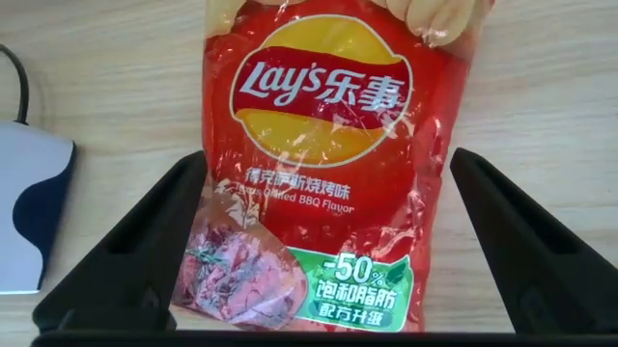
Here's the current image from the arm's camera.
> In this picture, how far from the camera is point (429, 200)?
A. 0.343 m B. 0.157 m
B. 0.157 m
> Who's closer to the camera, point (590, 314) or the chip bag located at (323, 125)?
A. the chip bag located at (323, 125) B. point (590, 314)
B. point (590, 314)
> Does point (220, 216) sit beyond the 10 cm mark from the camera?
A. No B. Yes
B. Yes
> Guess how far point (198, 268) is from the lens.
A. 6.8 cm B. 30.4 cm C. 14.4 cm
C. 14.4 cm
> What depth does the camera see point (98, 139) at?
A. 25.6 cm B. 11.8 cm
A. 25.6 cm
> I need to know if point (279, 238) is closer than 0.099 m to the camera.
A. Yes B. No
B. No
